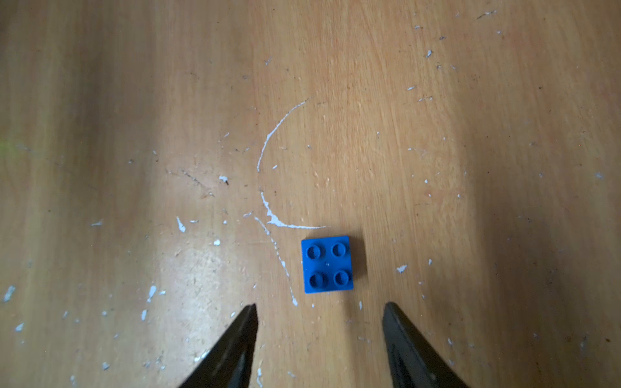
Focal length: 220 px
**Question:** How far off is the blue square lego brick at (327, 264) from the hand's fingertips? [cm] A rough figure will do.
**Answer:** 4 centimetres

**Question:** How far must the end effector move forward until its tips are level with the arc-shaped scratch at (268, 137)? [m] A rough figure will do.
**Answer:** 0.11 metres

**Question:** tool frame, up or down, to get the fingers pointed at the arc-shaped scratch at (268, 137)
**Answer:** up

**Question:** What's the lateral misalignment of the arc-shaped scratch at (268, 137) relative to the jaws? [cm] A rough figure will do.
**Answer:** left: 4 centimetres

